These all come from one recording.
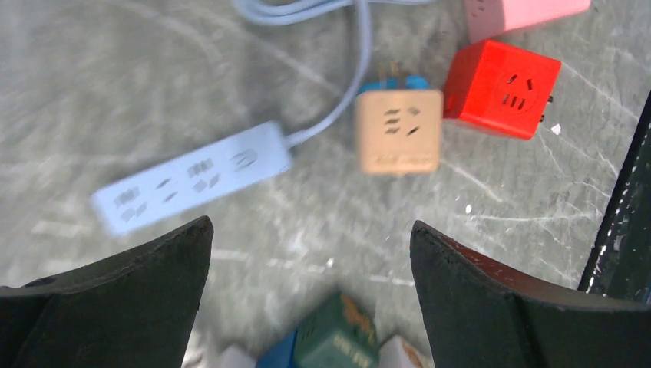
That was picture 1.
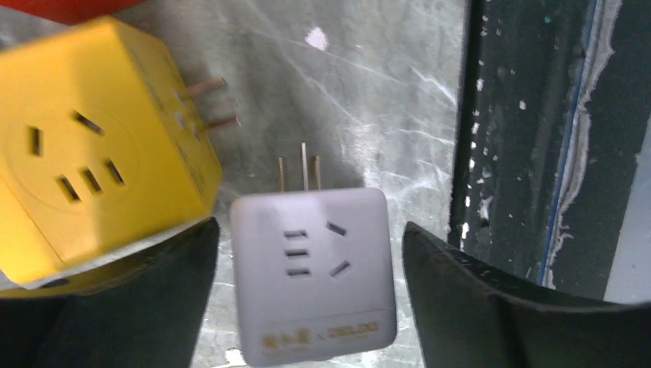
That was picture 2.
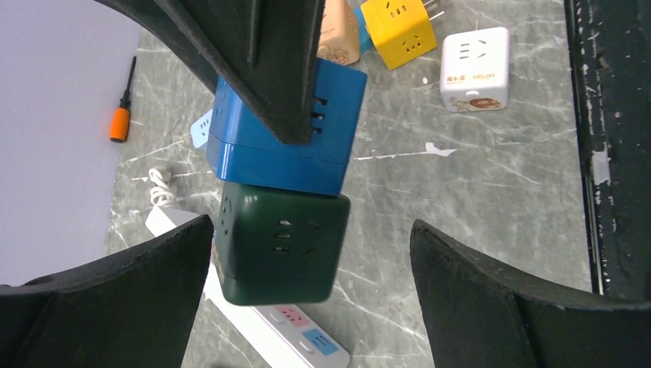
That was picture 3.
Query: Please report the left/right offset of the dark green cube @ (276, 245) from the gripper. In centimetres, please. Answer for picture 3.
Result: left: 1.5 centimeters
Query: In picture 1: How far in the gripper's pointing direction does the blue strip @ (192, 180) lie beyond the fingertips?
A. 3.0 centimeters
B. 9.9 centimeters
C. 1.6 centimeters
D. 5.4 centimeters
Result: B
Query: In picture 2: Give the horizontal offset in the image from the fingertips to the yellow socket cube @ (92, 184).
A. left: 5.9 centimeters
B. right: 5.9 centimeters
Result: A
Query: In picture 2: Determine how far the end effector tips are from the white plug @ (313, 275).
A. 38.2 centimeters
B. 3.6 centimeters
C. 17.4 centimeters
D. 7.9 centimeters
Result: B
